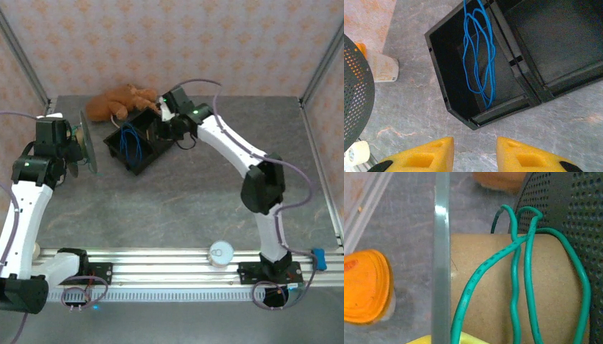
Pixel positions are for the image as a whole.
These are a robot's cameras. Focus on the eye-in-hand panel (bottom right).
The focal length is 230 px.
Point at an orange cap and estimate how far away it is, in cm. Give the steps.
Location: (355, 285)
Edges: (351, 253), (358, 324)
Span in the image = sqrt((358 - 351)**2 + (324 - 253)**2) = 71 px
Physical span ~ 9.3 cm
Depth = focal length * physical span / span in the image = 230 * 9.3 / 71 = 30.1 cm
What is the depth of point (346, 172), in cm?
46.2
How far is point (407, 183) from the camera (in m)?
0.477
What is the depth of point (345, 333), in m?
0.362
